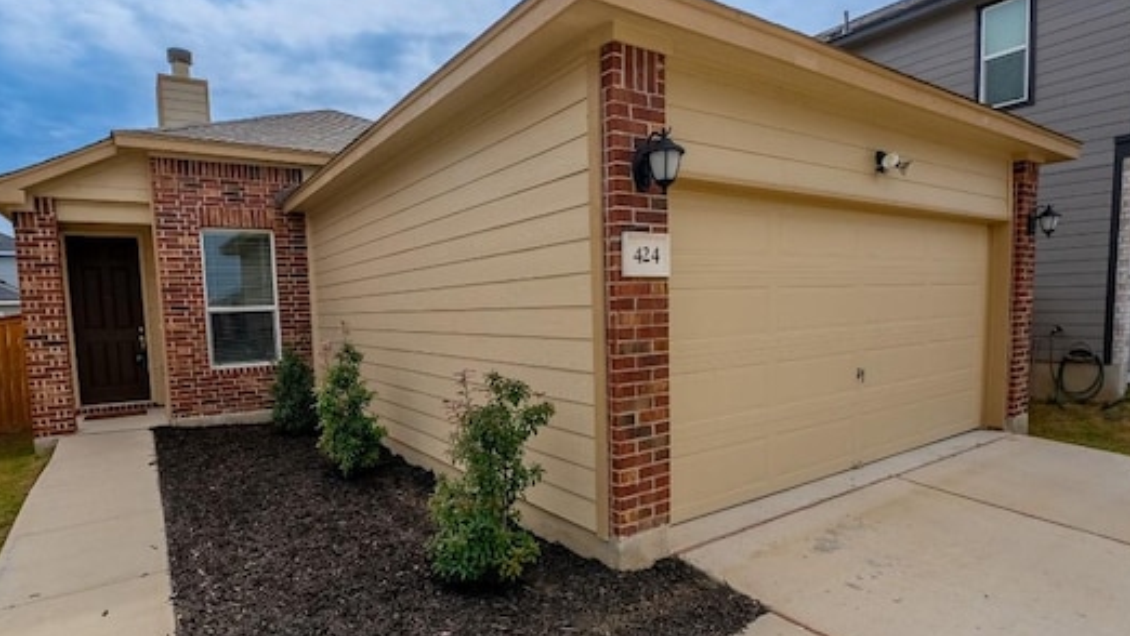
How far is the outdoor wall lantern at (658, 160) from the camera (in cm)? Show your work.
Endpoints: (662, 128), (662, 190)
Actual size ≈ 33.5 cm
Apparent size = 190 - 128 = 62 px
Focal length ≈ 600 px
Distance = focal length × actual size / apparent size = 600 × 33.5 / 62 = 324.2 cm
